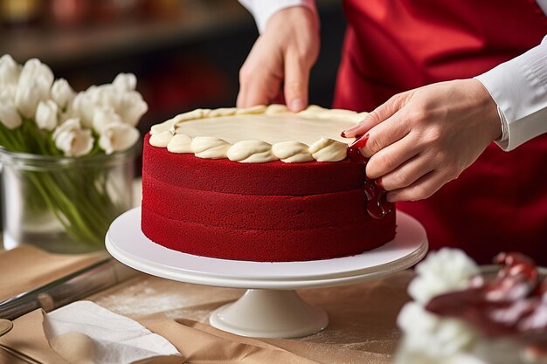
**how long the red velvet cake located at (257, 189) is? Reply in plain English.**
It comes to about 233 mm.

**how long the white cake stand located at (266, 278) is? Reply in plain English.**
It comes to about 283 mm.

